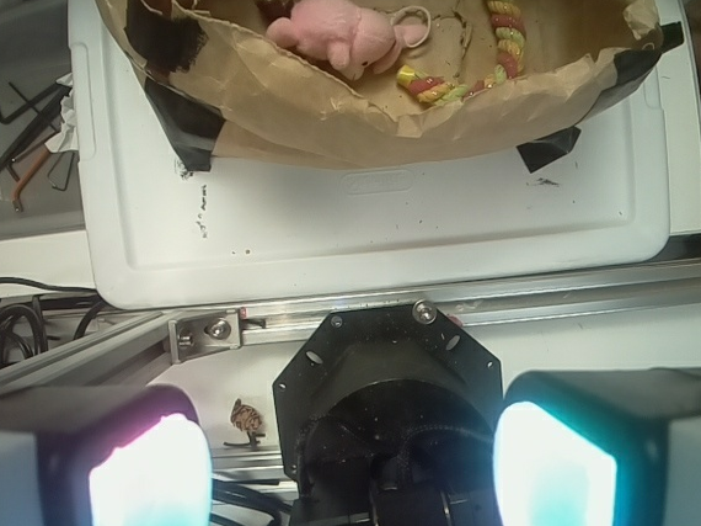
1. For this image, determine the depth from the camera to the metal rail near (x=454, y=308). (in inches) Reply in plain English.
The z-distance from the camera to the metal rail near (x=454, y=308) is 11.5 inches.
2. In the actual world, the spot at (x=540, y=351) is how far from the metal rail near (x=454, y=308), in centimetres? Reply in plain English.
Going straight from the spot at (x=540, y=351) to the metal rail near (x=454, y=308) covers 7.4 centimetres.
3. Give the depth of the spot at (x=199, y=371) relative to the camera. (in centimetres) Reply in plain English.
The spot at (x=199, y=371) sits 32.4 centimetres from the camera.
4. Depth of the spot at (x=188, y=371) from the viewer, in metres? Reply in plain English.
The distance from the camera to the spot at (x=188, y=371) is 0.324 metres.
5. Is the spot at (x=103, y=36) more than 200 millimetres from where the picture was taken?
yep
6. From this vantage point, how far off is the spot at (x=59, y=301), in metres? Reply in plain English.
Seen from the camera, the spot at (x=59, y=301) lies at a depth of 0.315 metres.
